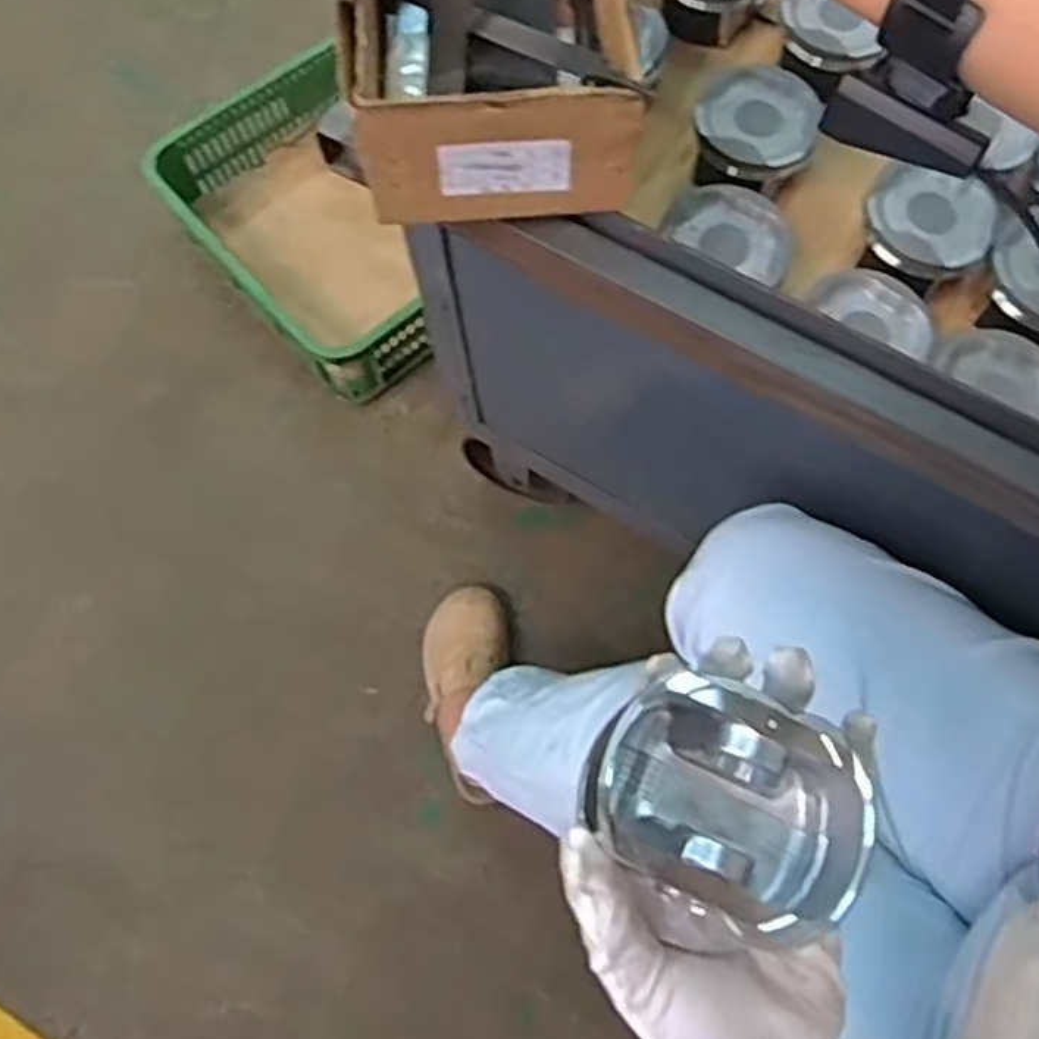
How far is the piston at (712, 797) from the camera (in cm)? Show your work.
Opposite edges: (731, 641), (731, 955)
True size ≈ 11.0 cm
Size in the image = 955 − 641 = 314 px
Focal length ≈ 960 px
Distance = focal length × true size ÷ size in the image = 960 × 11.0 ÷ 314 = 33.6 cm
